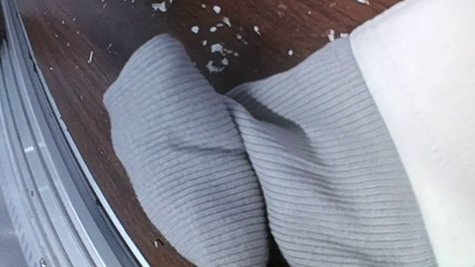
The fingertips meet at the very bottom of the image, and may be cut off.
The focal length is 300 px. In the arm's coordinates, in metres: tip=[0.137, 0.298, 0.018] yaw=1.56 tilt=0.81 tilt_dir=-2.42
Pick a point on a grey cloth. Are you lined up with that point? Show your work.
Grey cloth: pixel (290, 154)
Where the gripper would land if lowered vertically: (249, 252)
Offset right in the picture ≈ 0.026 m
Offset up in the picture ≈ 0.036 m
Picture right, in the arm's axes = (cos(yaw), sin(yaw)) = (cos(1.56), sin(1.56)) = (0.011, 1.000)
Picture up, in the arm's axes = (-sin(yaw), cos(yaw)) = (-1.000, 0.011)
Move = offset right × picture right + offset up × picture up = 0.026 × (0.011, 1.000) + 0.036 × (-1.000, 0.011) = (-0.036, 0.026) m
Target = tip + move = (0.137, 0.298) + (-0.036, 0.026) = (0.101, 0.324) m
Length of the move = √((-0.036)² + 0.026²) = 0.044 m
Lined up (within 0.02 m)? 0.044 ≥ 0.02, so no
